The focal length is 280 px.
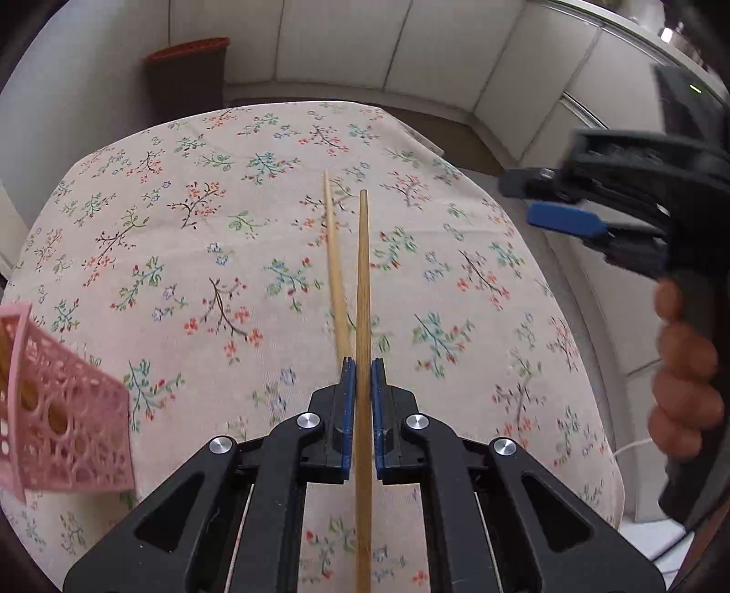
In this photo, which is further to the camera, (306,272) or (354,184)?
(354,184)

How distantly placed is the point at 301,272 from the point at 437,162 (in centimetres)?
21.7

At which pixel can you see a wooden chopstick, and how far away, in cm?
(363,274), 15.4 cm

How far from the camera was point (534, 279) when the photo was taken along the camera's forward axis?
9.73 inches

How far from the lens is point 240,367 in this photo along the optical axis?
15.4 cm

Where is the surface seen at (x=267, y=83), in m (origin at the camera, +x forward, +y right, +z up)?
(0.750, -0.354, 0.778)

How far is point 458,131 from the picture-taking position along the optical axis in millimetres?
969

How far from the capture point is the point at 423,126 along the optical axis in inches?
35.85

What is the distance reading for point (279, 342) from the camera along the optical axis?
0.167 m

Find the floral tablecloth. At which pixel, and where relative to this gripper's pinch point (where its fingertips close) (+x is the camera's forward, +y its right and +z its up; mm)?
(183, 237), offset (56, -144, 83)

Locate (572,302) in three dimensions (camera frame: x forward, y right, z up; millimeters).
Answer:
(644, 592, -10)

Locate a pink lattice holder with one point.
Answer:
(55, 411)

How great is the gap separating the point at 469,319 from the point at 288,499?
0.186 meters

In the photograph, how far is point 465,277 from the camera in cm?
22.5

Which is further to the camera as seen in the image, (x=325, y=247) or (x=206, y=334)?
(x=325, y=247)

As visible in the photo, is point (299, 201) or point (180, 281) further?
point (299, 201)

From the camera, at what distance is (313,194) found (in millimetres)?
234

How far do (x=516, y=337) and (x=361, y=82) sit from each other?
1040 mm

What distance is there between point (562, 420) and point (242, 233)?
0.304 meters

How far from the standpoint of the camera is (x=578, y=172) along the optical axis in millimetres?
92
